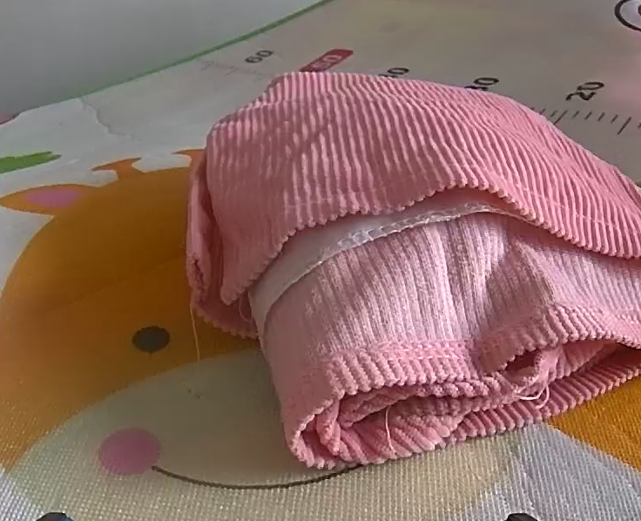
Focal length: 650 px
Could you estimate how far pixel (x=580, y=484) is from the camera (cm)?
16.8
How far is pixel (x=366, y=273) to pixel (x=580, y=484) (cm)?
8.7
What's the straight distance from pixel (x=633, y=377) over to pixel (x=127, y=300) (cm)?
18.8
how far apart pixel (x=334, y=8) and pixel (x=574, y=353)
(in cm)
66.6
Work out how far pixel (x=366, y=273) is from the camera's viewpoint. (in cm)
17.2
I'd like the distance from the camera to pixel (x=3, y=340). (in cm)
22.0
Farther one, pixel (x=574, y=353) or pixel (x=334, y=8)?
pixel (x=334, y=8)
Pixel (x=127, y=300) closer than pixel (x=633, y=377)? (yes/no)
no
